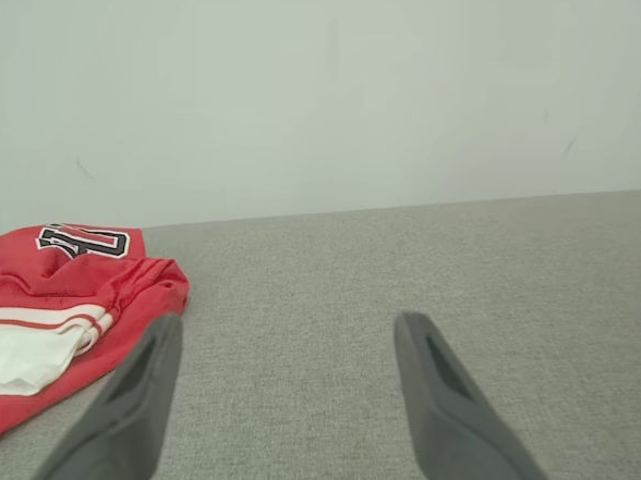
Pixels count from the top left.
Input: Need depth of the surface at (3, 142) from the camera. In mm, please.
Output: 634
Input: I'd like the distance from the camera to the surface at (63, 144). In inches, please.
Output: 25.1
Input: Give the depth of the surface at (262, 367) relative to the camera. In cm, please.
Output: 28.2
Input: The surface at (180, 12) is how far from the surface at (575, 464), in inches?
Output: 22.3
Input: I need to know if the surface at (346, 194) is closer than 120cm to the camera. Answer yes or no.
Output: yes
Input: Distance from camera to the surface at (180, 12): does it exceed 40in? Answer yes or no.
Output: no
